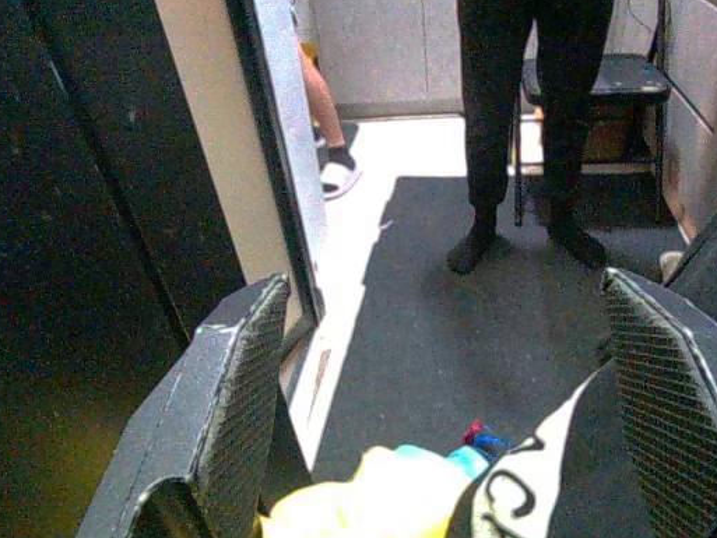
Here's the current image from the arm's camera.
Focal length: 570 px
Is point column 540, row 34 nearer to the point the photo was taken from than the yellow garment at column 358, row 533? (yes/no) no
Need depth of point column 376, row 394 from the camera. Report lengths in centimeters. around 116.2 centimeters
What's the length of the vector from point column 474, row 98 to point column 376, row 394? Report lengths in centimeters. around 69.7 centimeters
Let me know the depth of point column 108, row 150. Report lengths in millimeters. around 276 millimeters
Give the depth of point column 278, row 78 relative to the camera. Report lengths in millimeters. around 1133 millimeters
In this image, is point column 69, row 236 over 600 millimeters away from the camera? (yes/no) no
